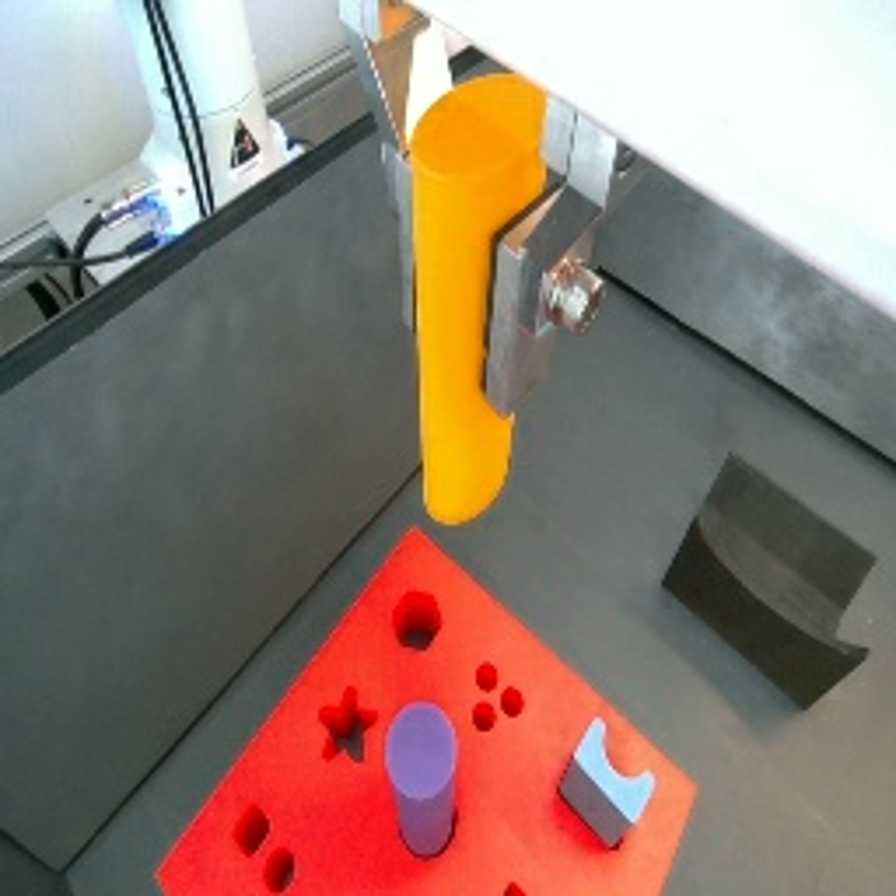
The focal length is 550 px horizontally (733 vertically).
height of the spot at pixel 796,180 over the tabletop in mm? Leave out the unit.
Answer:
372
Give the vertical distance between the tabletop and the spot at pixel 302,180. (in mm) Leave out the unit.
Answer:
160
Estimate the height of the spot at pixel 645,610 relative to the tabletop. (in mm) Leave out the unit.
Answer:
0
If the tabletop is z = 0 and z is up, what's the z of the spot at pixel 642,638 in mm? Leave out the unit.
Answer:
0
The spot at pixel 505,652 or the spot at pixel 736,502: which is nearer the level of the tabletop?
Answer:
spot at pixel 736,502
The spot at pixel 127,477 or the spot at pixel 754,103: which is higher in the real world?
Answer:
spot at pixel 754,103
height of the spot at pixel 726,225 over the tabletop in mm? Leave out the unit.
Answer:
69
